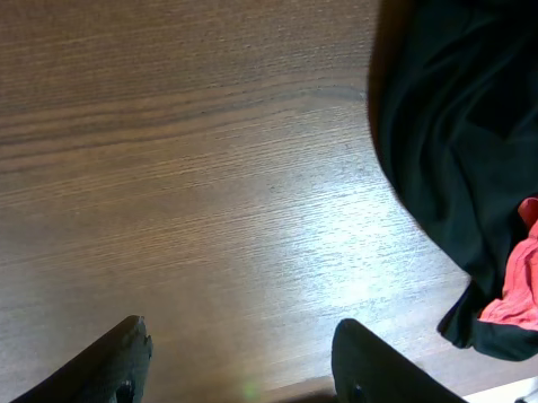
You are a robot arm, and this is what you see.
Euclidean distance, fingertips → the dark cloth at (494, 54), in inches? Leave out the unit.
10.0
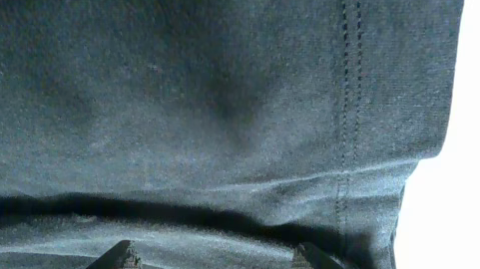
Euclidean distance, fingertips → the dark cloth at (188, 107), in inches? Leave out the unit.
1.9
